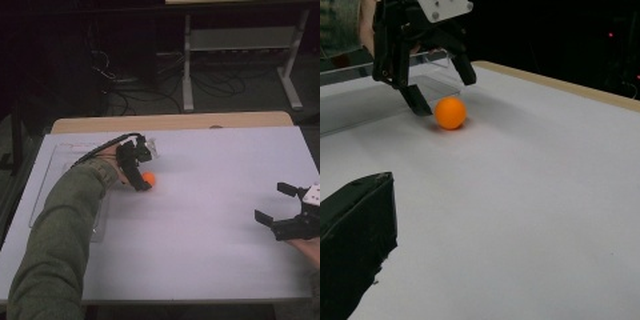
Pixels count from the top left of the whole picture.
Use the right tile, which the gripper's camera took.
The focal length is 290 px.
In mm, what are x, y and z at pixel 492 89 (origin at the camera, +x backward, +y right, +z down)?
(-504, 23, -122)

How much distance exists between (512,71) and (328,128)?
1.188 ft

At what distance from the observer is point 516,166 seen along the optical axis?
298 mm

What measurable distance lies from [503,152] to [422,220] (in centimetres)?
12.3

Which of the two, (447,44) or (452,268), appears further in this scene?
(447,44)

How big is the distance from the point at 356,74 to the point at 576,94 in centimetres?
34.6

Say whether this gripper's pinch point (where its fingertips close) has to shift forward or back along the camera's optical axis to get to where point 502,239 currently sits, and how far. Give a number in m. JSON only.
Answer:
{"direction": "forward", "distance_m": 0.106}

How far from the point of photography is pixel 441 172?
30.1 cm

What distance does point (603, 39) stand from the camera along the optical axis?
130.3 centimetres

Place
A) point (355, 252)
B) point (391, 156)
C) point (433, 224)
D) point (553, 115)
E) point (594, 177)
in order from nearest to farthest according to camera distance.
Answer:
point (355, 252) → point (433, 224) → point (594, 177) → point (391, 156) → point (553, 115)

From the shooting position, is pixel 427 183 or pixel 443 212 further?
pixel 427 183

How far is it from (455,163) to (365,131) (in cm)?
15.8

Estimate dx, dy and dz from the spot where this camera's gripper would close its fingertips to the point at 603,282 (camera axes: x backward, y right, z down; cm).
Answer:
(-6.6, 5.9, 7.1)

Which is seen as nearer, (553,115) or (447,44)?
(447,44)

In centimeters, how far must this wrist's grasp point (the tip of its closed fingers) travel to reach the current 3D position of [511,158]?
20.2

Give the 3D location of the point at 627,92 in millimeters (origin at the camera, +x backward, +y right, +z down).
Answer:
(-1554, 828, -379)

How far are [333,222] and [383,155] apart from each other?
0.290 m

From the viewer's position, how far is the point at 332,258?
0.202 feet

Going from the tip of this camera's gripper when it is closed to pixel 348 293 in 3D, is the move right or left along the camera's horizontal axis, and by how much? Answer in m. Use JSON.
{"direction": "left", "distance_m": 0.049}

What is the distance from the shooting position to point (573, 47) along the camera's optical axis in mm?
1354

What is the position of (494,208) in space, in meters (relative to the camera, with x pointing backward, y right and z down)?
(-0.247, 0.012, 0.041)

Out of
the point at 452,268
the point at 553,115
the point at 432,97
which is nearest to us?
the point at 452,268

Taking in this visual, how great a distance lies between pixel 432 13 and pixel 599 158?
0.750ft

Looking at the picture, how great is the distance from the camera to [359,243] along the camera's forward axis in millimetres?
71

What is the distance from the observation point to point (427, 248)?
218 millimetres

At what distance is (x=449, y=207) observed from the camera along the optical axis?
0.255m

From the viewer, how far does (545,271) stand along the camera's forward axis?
18.9 cm
